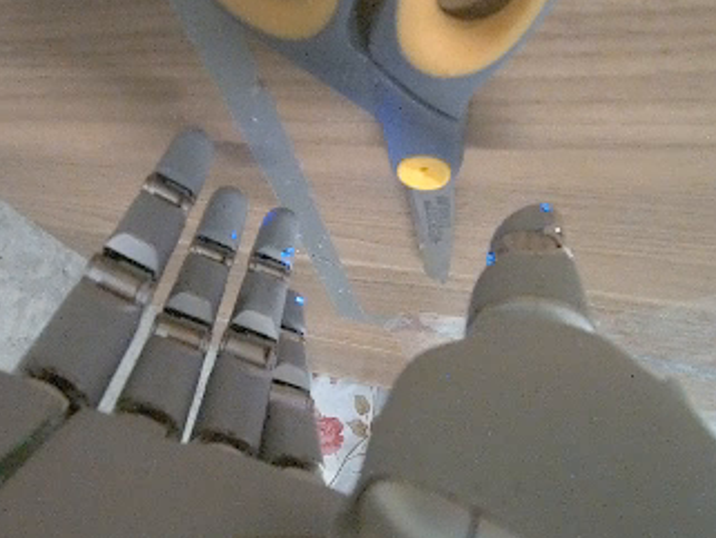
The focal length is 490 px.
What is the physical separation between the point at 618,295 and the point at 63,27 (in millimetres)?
248

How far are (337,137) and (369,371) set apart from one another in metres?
0.376

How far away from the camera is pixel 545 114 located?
158 mm

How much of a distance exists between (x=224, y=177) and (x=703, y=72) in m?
0.161

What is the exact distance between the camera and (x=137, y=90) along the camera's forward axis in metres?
0.177

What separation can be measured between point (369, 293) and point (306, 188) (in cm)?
11.5

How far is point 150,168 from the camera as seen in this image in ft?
0.737

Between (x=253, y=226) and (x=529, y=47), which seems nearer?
(x=529, y=47)

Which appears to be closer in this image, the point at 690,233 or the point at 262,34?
the point at 262,34

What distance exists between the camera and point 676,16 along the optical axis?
12.7cm

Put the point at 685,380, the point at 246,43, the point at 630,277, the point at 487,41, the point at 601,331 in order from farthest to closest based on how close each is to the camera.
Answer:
the point at 685,380 > the point at 601,331 > the point at 630,277 > the point at 246,43 > the point at 487,41

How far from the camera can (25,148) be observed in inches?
9.03

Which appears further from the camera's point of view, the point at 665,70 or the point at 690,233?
the point at 690,233

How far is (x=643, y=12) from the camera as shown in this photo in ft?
0.417

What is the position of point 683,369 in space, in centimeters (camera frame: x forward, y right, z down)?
(32.2, 18.3, 5.6)

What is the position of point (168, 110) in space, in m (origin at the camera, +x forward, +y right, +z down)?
(0.184, -0.073, -0.055)

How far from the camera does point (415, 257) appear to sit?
25.7cm

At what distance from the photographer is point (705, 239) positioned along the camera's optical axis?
0.658 ft

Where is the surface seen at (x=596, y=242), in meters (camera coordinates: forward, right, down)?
(0.214, 0.088, -0.008)

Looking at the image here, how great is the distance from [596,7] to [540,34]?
12 millimetres

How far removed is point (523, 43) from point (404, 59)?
0.025 m

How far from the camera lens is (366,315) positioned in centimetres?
35.6

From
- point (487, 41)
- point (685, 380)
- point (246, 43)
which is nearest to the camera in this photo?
point (487, 41)
